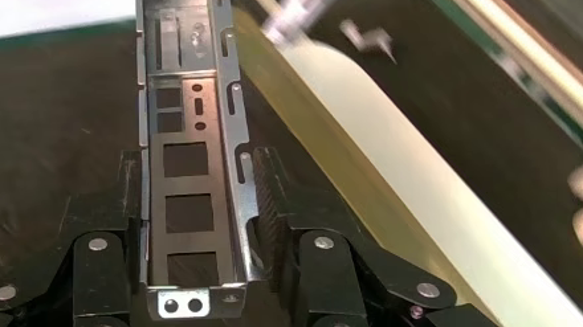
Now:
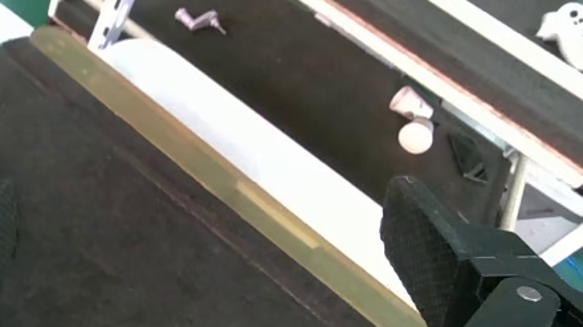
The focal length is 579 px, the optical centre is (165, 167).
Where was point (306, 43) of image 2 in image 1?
[481, 90]
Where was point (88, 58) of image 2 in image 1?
[268, 54]
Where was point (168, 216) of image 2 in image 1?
hidden
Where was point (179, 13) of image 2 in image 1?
[344, 27]
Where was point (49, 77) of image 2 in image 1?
hidden
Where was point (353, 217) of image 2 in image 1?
out of view
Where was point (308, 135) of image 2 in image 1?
hidden
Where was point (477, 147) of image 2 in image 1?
out of view
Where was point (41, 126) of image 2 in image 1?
hidden
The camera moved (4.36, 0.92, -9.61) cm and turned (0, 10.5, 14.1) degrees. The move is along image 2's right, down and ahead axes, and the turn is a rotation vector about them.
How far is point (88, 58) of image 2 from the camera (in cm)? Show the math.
Match in image 1: (268, 54)
Lens distortion: small
Corrected for the turn = (268, 54) rotated by (0, -10.5, -14.1) degrees = (132, 47)
Shift in x = 132 - 88 = 44 px
Pixels from centre = 132 - 165 = -33 px
Depth = (focal length · move right - pixels from centre · move ahead) / shift = (579 · 4.36 - (-33) · (-9.61)) / 44 = (2524.44 - 317.13) / 44 = 2207.31 / 44 = 50.2 cm
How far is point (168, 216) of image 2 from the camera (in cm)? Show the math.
Match in image 1: hidden, so can't triangulate
Estimated depth ≈ 41.8 cm
